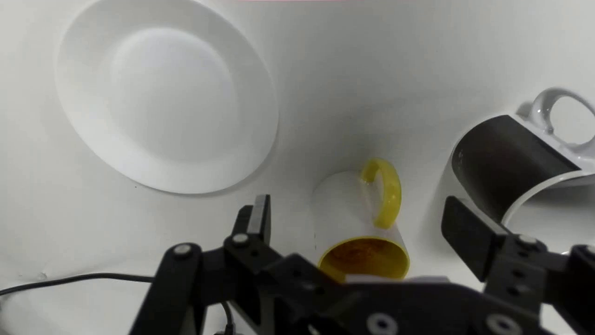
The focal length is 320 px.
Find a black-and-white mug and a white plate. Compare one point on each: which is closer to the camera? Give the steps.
Black-and-white mug: at (513, 158), depth ≈ 26.0 cm
White plate: at (172, 97), depth ≈ 29.7 cm
Depths: 26.0 < 29.7
Closer to the camera: black-and-white mug
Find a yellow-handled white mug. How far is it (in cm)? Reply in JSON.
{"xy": [339, 210], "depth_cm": 29.6}
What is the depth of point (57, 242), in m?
0.408
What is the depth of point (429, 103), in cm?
30.2
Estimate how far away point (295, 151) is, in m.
0.332
